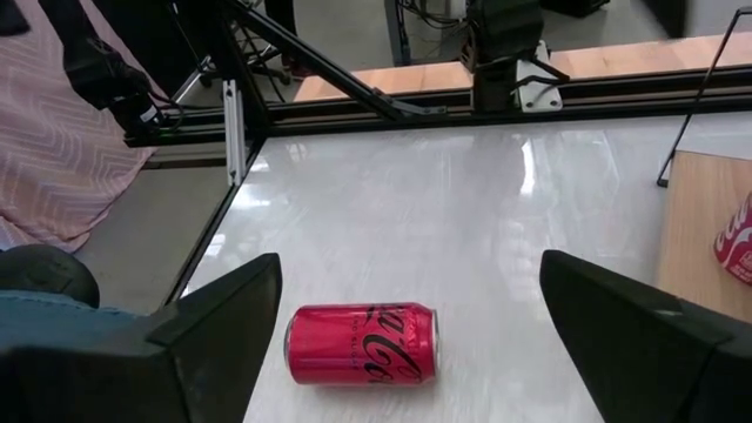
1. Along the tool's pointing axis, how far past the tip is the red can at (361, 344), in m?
Approx. 0.145 metres
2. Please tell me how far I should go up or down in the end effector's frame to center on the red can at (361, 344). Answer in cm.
14.4 centimetres down
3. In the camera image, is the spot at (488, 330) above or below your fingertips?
Below
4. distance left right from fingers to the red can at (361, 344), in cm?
2.0 centimetres left
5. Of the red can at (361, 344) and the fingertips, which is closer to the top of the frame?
The fingertips
